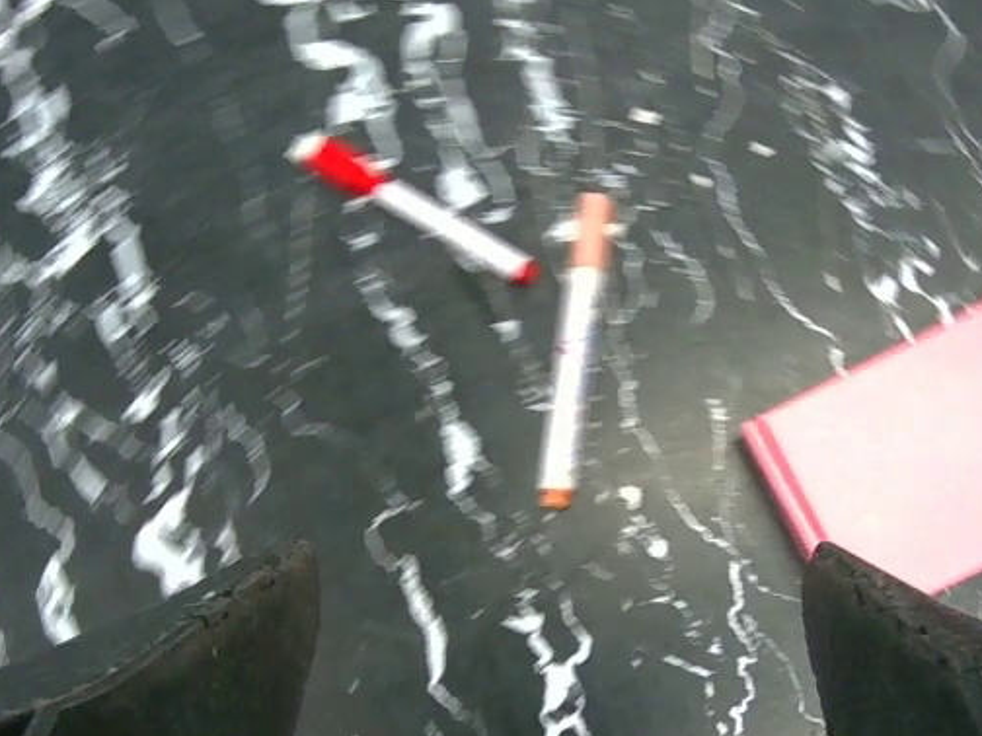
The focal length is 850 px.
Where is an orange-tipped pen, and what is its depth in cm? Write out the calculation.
Pixel: (571, 351)
Edge pixels: (551, 509), (596, 193)
Apparent size = sqrt((596 - 551)^2 + (509 - 193)^2) = 319 px
True size ≈ 12.4 cm
Distance = focal length * true size / apparent size = 850 * 12.4 / 319 = 33.0 cm
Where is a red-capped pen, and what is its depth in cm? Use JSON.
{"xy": [414, 207], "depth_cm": 33.7}
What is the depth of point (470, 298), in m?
0.34
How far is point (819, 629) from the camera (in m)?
0.14
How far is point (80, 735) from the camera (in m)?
0.08
